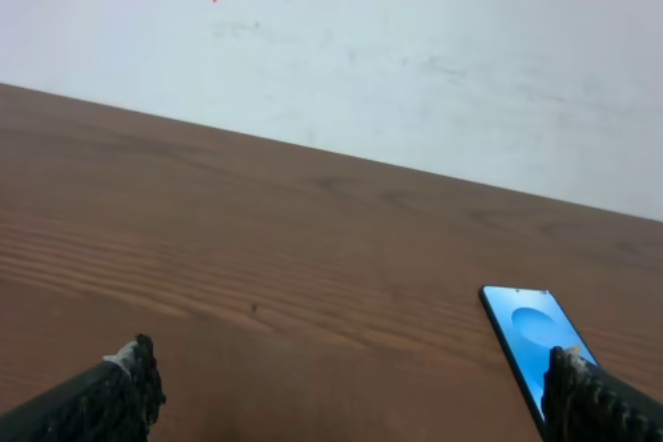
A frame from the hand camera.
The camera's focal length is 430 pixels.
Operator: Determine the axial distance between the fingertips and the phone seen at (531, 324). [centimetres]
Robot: 22.0
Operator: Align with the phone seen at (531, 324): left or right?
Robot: right
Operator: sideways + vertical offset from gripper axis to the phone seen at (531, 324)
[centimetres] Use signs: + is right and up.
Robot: [14.8, -16.4]
